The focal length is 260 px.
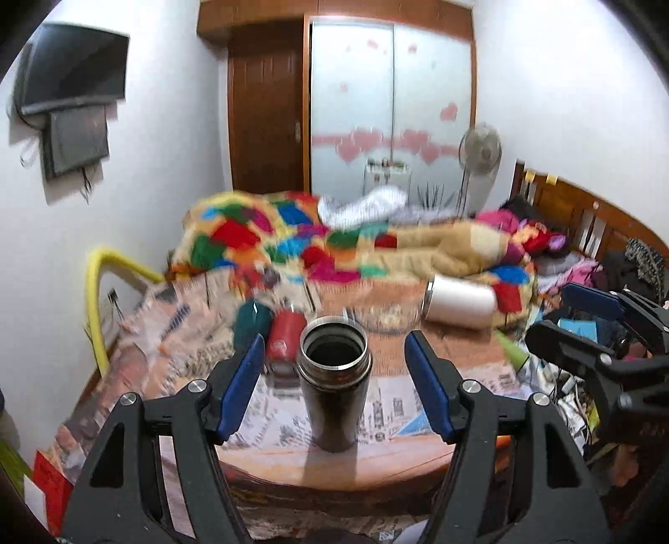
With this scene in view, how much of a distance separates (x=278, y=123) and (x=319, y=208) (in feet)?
6.040

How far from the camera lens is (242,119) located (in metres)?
2.313

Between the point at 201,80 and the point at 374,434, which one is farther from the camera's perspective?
the point at 201,80

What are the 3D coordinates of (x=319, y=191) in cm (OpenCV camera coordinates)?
(-14.0, -69.6, 219.8)

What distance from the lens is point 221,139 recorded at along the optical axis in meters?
2.392

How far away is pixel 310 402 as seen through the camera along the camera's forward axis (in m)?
0.200

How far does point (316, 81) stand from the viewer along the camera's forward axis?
170.2 cm

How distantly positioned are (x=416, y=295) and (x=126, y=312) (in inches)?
58.15

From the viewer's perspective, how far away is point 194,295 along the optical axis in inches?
27.33

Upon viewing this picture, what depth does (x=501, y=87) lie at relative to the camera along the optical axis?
4.292ft

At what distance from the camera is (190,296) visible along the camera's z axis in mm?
688

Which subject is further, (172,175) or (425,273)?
(172,175)

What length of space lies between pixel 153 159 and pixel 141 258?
2.190 feet

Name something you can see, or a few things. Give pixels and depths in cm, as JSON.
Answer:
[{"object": "red cup", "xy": [287, 331], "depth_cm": 39.2}, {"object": "green cup", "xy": [251, 322], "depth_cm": 40.1}, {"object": "dark steel cup", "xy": [335, 389], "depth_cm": 17.7}, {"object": "white cup", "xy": [460, 304], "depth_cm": 42.2}, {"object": "quilt", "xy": [293, 239], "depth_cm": 95.8}]

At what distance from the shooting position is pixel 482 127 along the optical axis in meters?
1.434

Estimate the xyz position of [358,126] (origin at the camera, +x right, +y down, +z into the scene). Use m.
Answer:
(0.201, -1.203, 1.918)

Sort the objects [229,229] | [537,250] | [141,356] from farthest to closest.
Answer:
[537,250]
[229,229]
[141,356]

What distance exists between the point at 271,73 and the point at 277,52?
10.85 inches
